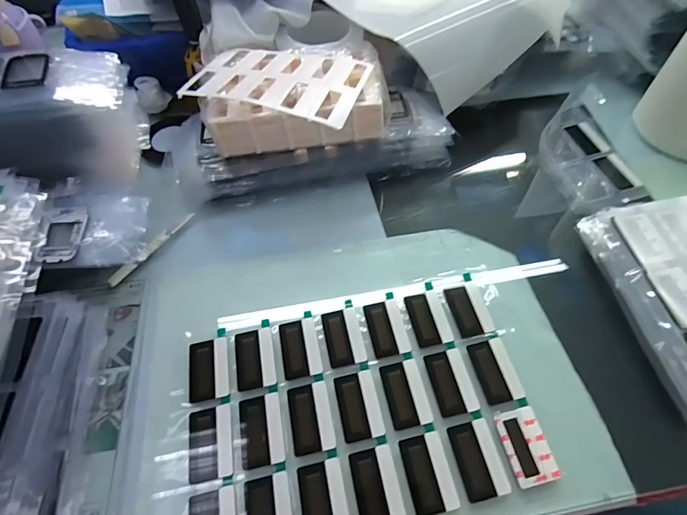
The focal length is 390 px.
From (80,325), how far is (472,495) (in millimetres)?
358

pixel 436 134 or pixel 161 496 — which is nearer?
pixel 161 496

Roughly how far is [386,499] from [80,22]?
624 millimetres

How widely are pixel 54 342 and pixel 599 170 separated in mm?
583

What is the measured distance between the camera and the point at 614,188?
1.398 feet

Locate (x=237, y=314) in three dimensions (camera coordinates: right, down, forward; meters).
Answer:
(-0.102, 0.056, 0.381)

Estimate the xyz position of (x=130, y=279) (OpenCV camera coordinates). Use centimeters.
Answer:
(-22.0, 2.4, 41.7)

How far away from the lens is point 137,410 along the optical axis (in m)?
0.341

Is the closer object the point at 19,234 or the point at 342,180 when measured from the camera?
the point at 19,234

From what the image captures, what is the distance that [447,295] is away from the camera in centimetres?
37.3

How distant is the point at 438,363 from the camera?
33.7 cm

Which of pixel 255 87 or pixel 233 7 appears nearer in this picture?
pixel 255 87

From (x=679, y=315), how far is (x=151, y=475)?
0.449 metres

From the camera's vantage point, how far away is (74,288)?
402mm

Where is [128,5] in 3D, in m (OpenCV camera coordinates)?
(-0.263, -0.311, 0.496)

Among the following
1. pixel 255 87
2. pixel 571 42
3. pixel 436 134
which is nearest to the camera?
pixel 255 87

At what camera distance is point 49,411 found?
31.1cm

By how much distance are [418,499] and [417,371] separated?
96 millimetres

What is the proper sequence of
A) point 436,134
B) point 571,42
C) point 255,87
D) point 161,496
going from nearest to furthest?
point 161,496 → point 255,87 → point 436,134 → point 571,42

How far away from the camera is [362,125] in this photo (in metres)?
0.412

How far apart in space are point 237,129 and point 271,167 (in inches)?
2.23

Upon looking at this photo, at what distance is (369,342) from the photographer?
0.354 m

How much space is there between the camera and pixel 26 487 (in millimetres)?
285
